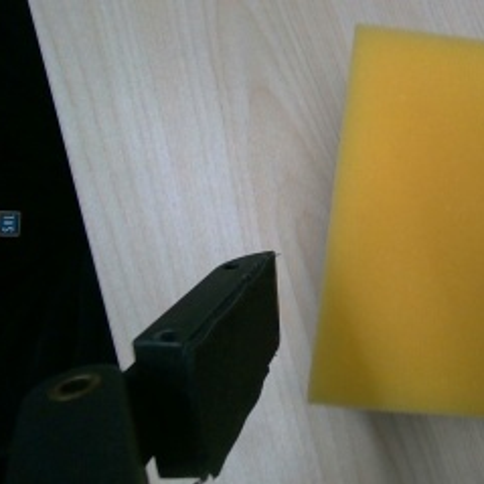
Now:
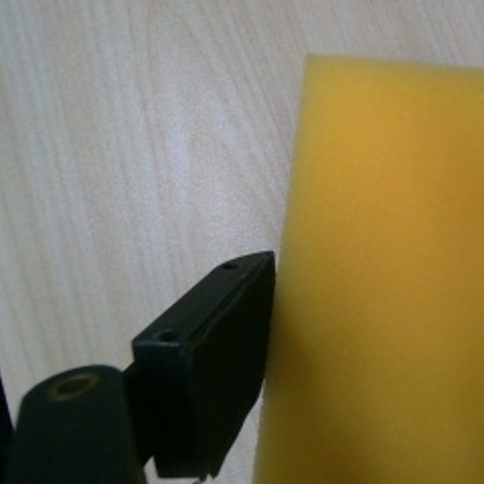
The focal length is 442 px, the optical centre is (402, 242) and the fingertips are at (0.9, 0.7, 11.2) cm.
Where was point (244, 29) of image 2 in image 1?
[292, 13]
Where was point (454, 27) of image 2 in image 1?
[451, 21]
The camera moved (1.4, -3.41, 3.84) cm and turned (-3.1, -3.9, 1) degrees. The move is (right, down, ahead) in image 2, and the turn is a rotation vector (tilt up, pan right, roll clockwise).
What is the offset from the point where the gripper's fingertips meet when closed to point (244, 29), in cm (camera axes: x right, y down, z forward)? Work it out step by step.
Same point in image 1: (292, 13)
Lens distortion: small
Corrected for the turn = (292, 13) rotated by (3.1, 3.9, -1) degrees = (316, -13)
Shift in x = 316 - 244 = 72 px
Pixels from centre = 316 - 402 = -86 px
Depth = (focal length * move right - pixels from centre * move ahead) / shift = (442 * 1.4 - (-86) * 3.84) / 72 = (618.8 - (-330.24)) / 72 = 949.04 / 72 = 13.2 cm
Right of the camera = (x - centre x) * depth / focal length = (244 - 402) * 13.2 / 442 = -4.7 cm
Down from the camera = (y - centre y) * depth / focal length = (29 - 242) * 13.2 / 442 = -6.4 cm
From the fingertips = (right, down, depth) - fingertips = (-4.7, -6.4, 13.2) - (0.9, 0.7, 11.2) = (-5.6, -7.1, 2.0) cm
Between the fingers? no
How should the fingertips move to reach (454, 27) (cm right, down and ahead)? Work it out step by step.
Same point in image 1: (451, 21)
Lens distortion: small
Corrected for the turn = (451, 21) rotated by (3.1, 3.9, -1) degrees = (479, -13)
Shift in y = -13 - 27 = -40 px
Pixels from centre = -13 - 242 = -255 px
Depth = (focal length * move down - pixels from centre * move ahead) / shift = (442 * (-3.41) - (-255) * 3.84) / (-40) = (-1507.22 - (-979.2)) / (-40) = -528.02 / (-40) = 13.2 cm
Right of the camera = (x - centre x) * depth / focal length = (454 - 402) * 13.2 / 442 = 1.6 cm
Down from the camera = (y - centre y) * depth / focal length = (27 - 242) * 13.2 / 442 = -6.4 cm
From the fingertips = (right, down, depth) - fingertips = (1.6, -6.4, 13.2) - (0.9, 0.7, 11.2) = (0.7, -7.1, 2.0) cm
Between the fingers? no
